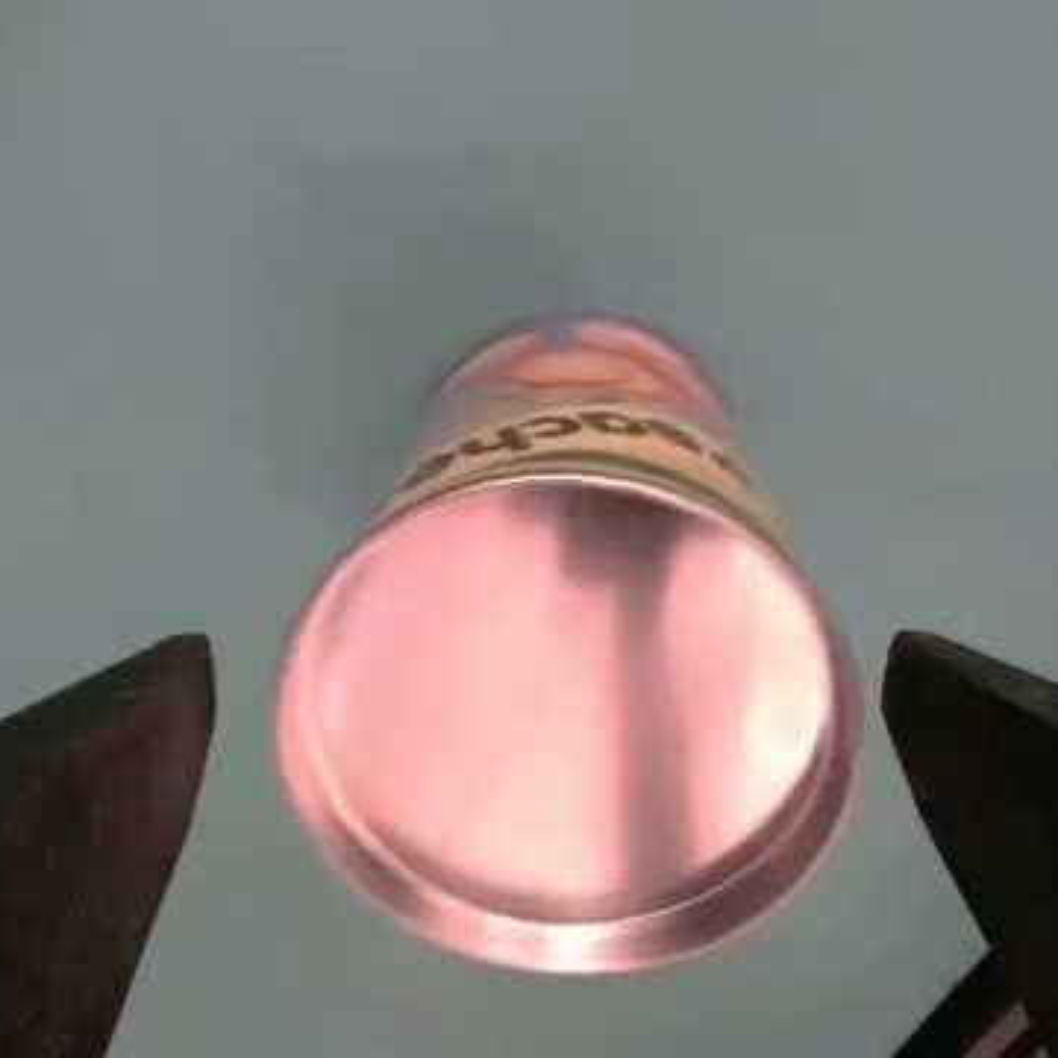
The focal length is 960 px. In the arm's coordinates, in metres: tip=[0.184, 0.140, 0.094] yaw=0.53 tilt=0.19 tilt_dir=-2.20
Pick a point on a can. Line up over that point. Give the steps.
Can: pixel (565, 697)
Where the gripper would land: (583, 614)
Offset right in the picture ≈ -0.002 m
Offset up in the picture ≈ -0.013 m
Picture right, in the arm's axes = (cos(yaw), sin(yaw)) = (cos(0.53), sin(0.53)) = (0.863, 0.506)
Picture up, in the arm's axes = (-sin(yaw), cos(yaw)) = (-0.506, 0.863)
Move = offset right × picture right + offset up × picture up = -0.002 × (0.863, 0.506) + (-0.013) × (-0.506, 0.863) = (0.005, -0.012) m
New position = tip + move = (0.184, 0.140) + (0.005, -0.012) = (0.189, 0.128) m
Length of the move = √(0.005² + (-0.012)²) = 0.013 m
Already lined up (within 0.02 m)? 0.013 < 0.02, so yes
